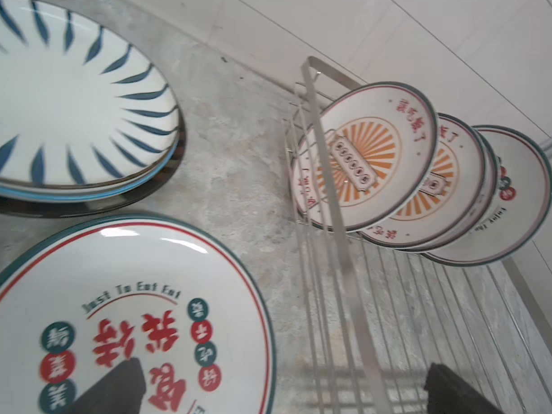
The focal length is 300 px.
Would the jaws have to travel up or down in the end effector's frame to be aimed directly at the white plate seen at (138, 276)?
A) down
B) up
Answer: A
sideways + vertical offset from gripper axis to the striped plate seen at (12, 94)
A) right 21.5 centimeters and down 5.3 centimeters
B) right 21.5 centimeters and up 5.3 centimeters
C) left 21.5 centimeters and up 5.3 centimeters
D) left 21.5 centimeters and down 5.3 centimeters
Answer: C
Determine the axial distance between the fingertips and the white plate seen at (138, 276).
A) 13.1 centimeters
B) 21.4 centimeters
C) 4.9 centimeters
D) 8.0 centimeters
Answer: A
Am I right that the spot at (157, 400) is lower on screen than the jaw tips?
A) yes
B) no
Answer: A
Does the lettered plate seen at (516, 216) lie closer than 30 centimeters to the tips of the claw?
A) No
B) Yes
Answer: A
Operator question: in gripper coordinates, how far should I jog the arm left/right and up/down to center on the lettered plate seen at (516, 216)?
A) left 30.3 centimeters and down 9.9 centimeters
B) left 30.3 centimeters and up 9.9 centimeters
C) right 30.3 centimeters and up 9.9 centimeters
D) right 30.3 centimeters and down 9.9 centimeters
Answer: D
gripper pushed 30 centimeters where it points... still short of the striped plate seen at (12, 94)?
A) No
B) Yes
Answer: A
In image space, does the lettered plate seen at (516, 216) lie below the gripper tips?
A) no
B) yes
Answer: A
